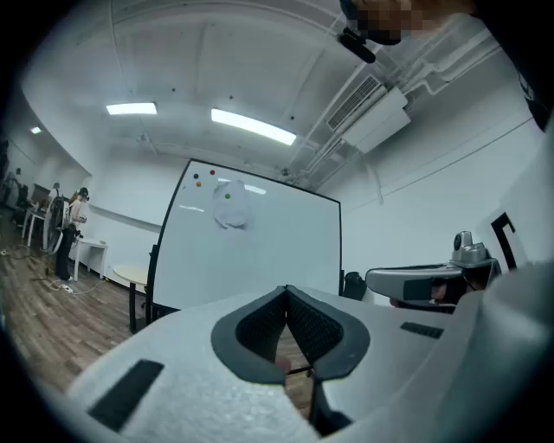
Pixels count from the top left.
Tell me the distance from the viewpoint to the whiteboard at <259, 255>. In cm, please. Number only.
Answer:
73.8
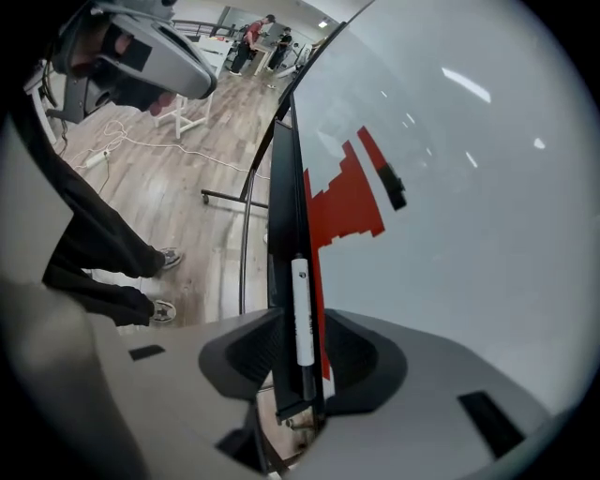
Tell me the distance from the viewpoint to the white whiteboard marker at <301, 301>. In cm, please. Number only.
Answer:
12.8
